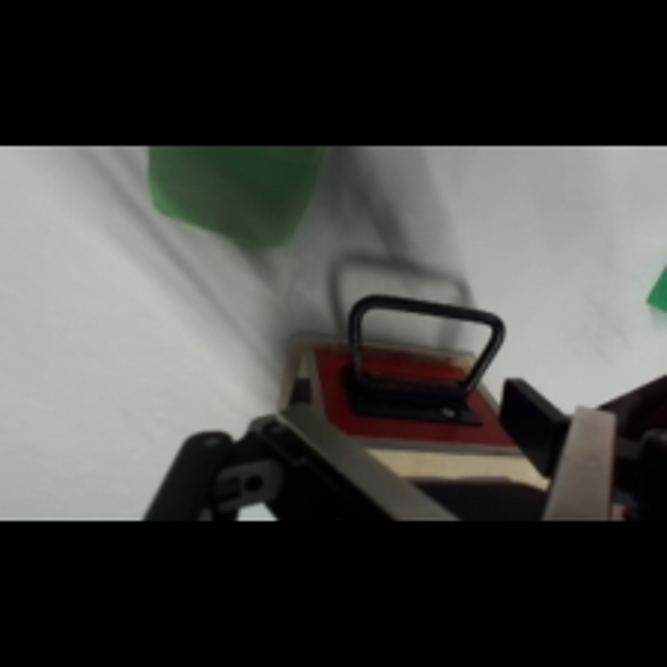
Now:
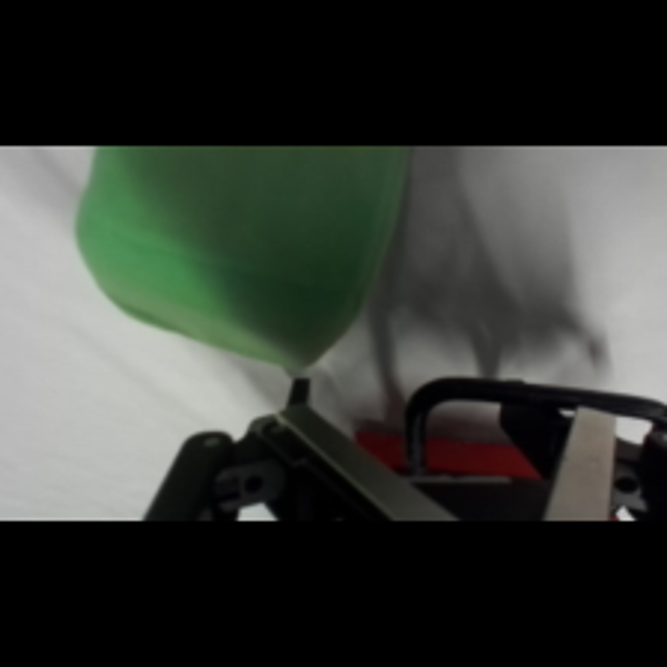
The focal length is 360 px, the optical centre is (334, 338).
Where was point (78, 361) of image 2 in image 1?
[109, 258]
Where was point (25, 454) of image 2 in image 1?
[53, 349]
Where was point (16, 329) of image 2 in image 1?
[64, 229]
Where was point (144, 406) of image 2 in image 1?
[156, 298]
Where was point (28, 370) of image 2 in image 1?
[68, 267]
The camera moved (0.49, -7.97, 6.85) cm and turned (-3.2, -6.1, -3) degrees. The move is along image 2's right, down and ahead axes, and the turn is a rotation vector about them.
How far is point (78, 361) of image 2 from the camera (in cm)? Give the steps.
In image 1: (109, 258)
Lens distortion: small
With the camera's turn undone = (109, 258) rotated by (3.2, 6.1, 3) degrees = (161, 232)
Parallax in y = 232 - 361 = -129 px
Pixels from centre = 232 - 338 = -106 px
Depth = (focal length * move down - pixels from centre * move ahead) / parallax = (360 * (-7.97) - (-106) * 6.85) / (-129) = (-2869.2 - (-726.1)) / (-129) = -2143.1 / (-129) = 16.6 cm
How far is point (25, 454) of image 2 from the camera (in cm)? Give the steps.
In image 1: (53, 349)
Lens distortion: small
With the camera's turn undone = (53, 349) rotated by (3.2, 6.1, 3) degrees = (110, 316)
Parallax in y = 316 - 454 = -138 px
Pixels from centre = 316 - 338 = -22 px
Depth = (focal length * move down - pixels from centre * move ahead) / parallax = (360 * (-7.97) - (-22) * 6.85) / (-138) = (-2869.2 - (-150.7)) / (-138) = -2718.5 / (-138) = 19.7 cm
